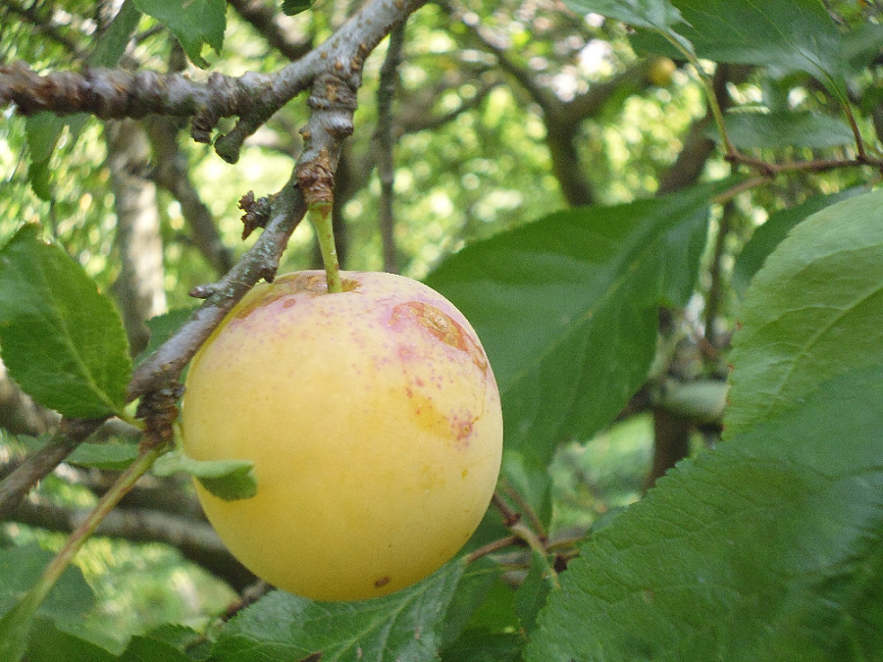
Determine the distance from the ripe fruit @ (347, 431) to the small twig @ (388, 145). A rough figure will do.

11 centimetres

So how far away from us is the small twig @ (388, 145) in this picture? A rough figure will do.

24 centimetres

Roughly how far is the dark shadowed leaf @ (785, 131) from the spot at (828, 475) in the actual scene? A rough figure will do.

7 centimetres

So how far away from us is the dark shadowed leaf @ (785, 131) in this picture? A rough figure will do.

20 centimetres

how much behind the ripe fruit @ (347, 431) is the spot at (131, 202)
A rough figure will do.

19 centimetres

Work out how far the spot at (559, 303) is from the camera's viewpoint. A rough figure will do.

22 centimetres

